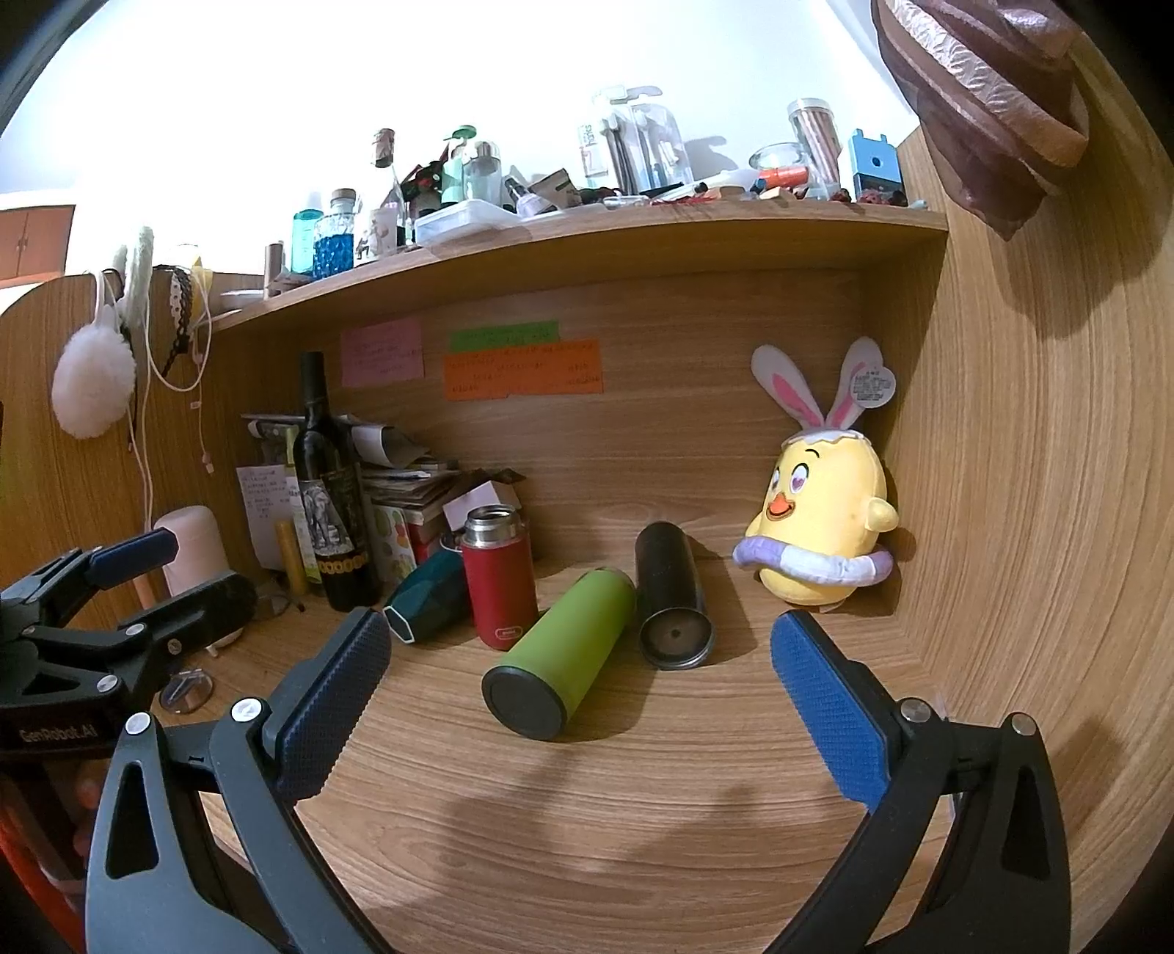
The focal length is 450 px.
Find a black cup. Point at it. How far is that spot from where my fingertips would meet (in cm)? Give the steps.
Where the fingertips would meet: at (583, 610), depth: about 12.9 cm
Black cup: at (671, 594), depth: about 35.5 cm
Ahead = object depth - fingertip depth = 35.5 - 12.9 = 22.6 cm
Right of the fingertips: about 7.4 cm
Down from the fingertips: about 5.2 cm
Straight-line distance = sqrt(ahead^2 + right^2 + down^2) = sqrt(22.6^2 + 7.4^2 + 5.2^2) = 24.3 cm
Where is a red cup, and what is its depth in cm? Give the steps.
Location: (498, 579)
Edge pixels: (467, 584), (533, 570)
Span in pixels = sqrt((533 - 467)^2 + (584 - 570)^2) = 67 px
Actual span: about 5.9 cm
Distance = focal length * actual span / span in pixels = 450 * 5.9 / 67 = 39.6 cm
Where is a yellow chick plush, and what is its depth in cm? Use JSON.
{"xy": [822, 534], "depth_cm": 35.6}
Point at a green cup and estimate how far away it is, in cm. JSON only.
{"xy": [562, 651], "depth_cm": 29.7}
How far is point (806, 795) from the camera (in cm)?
20.2
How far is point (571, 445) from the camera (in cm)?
55.0
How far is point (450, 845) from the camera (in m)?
0.191
